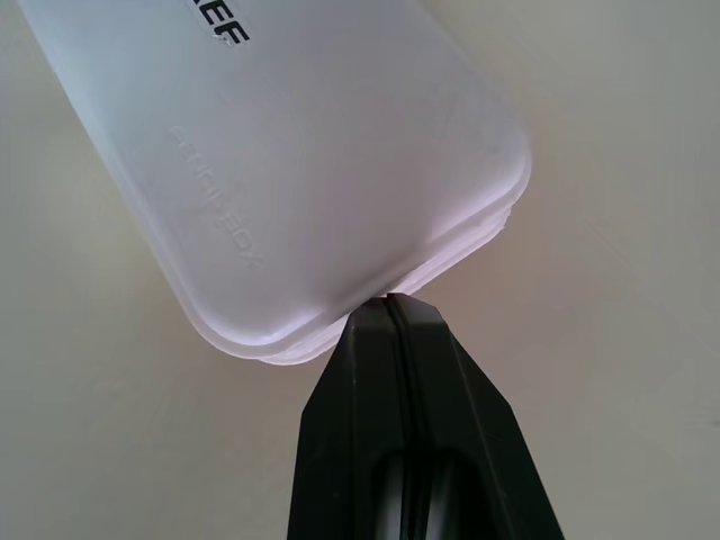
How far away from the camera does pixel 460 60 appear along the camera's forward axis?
0.106 meters

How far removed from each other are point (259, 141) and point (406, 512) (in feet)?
0.253

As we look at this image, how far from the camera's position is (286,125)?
98mm

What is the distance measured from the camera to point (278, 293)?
0.090m

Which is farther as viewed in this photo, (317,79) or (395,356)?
(317,79)

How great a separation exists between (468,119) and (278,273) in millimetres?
56

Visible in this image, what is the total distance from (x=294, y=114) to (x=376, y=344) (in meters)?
0.057

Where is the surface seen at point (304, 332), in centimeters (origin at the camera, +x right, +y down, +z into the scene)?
(-1.0, 1.3, 9.0)

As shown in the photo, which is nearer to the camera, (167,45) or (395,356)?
(395,356)

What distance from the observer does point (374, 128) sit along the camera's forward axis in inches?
3.86

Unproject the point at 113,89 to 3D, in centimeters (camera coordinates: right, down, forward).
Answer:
(-5.8, -4.3, 10.5)

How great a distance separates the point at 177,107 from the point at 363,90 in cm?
4.3

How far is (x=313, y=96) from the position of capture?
0.100 meters

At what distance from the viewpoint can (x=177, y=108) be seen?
0.101 meters

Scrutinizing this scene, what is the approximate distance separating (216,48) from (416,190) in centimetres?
6.0

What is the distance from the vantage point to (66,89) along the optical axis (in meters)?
0.107

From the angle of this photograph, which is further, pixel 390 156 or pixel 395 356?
pixel 390 156

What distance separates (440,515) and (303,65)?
0.094 meters

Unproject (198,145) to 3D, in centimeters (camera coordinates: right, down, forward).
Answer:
(-3.5, -2.8, 9.9)

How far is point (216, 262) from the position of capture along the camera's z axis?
0.092 m

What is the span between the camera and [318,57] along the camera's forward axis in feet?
0.339
